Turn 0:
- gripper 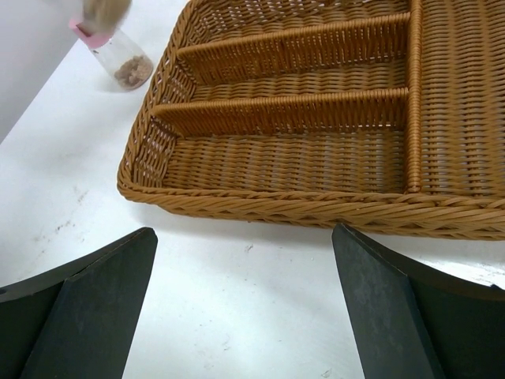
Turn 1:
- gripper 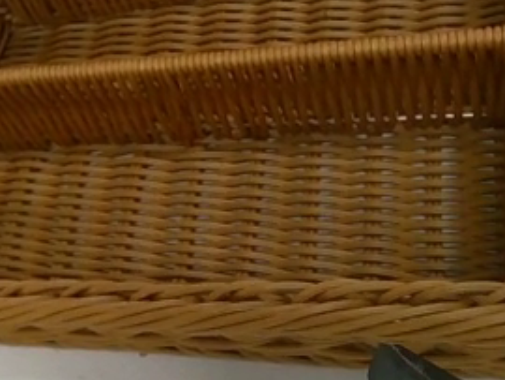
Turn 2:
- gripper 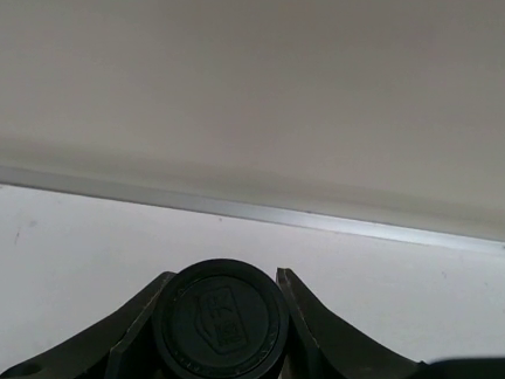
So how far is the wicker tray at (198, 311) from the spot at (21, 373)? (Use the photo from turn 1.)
119 millimetres
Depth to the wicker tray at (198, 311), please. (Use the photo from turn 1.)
227 millimetres
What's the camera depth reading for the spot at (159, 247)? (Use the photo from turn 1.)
304 millimetres
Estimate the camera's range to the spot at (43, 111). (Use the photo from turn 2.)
475 millimetres
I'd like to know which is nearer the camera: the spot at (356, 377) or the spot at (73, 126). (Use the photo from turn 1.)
the spot at (356, 377)
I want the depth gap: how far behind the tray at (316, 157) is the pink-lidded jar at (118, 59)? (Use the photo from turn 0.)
134 millimetres
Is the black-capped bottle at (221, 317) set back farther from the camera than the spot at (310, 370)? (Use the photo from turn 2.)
yes
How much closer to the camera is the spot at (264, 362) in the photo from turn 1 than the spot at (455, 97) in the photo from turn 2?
104 millimetres
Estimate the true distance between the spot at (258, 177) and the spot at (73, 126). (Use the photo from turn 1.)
87 millimetres
